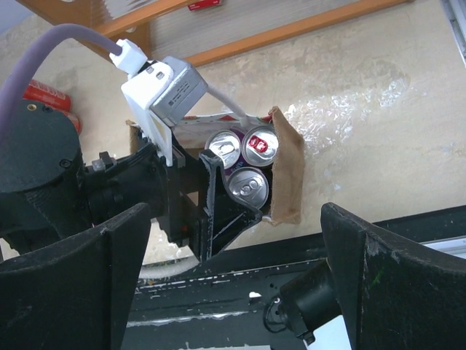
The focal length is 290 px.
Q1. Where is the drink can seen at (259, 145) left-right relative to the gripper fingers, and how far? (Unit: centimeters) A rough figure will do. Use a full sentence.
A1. Measured left/right from the fingertips, the drink can seen at (259, 145) sits 3cm right.

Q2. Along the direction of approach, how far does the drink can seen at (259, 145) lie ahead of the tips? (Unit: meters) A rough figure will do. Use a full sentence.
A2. The along-axis distance from the fingertips to the drink can seen at (259, 145) works out to 0.17m.

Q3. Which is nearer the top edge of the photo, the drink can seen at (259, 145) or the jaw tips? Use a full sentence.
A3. The drink can seen at (259, 145) is nearer the top of the photo than the jaw tips.

